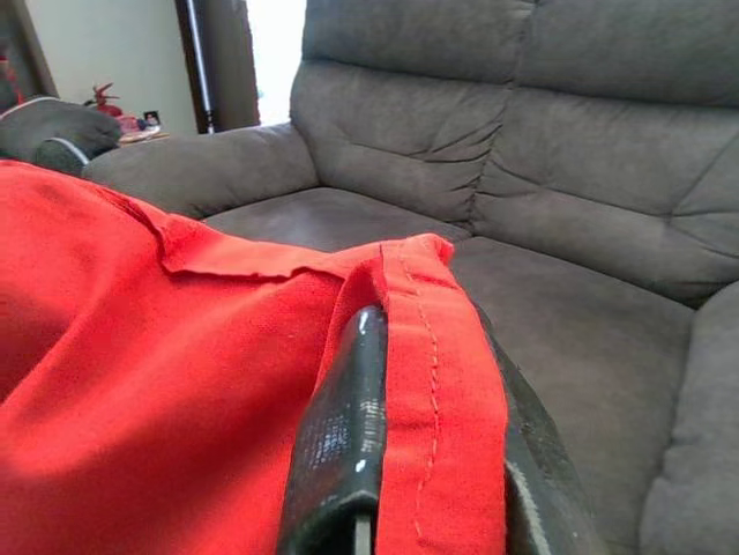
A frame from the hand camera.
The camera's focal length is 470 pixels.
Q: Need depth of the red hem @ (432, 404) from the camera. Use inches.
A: roughly 2.4 inches
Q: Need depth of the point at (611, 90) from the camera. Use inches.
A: roughly 34.9 inches
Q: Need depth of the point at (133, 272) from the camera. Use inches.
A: roughly 5.0 inches
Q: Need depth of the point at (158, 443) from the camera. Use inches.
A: roughly 3.8 inches
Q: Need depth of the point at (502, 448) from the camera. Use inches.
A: roughly 2.3 inches
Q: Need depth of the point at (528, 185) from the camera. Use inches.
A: roughly 38.6 inches
